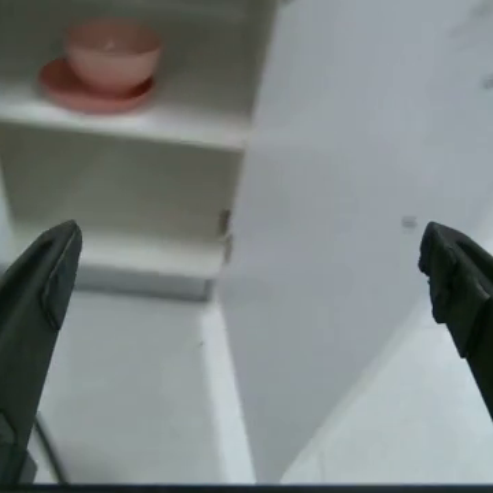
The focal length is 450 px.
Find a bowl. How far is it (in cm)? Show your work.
Position in the image: (112, 63)
Edge pixels: (65, 51), (157, 61)
Apparent size = √((157 − 65)² + (61 − 51)²) = 93 px
Physical size ≈ 12.2 cm
Depth = focal length × physical size ÷ apparent size = 450 × 12.2 ÷ 93 = 59.0 cm
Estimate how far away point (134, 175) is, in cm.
91.7
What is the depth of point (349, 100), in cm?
37.6
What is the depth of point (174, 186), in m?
0.91
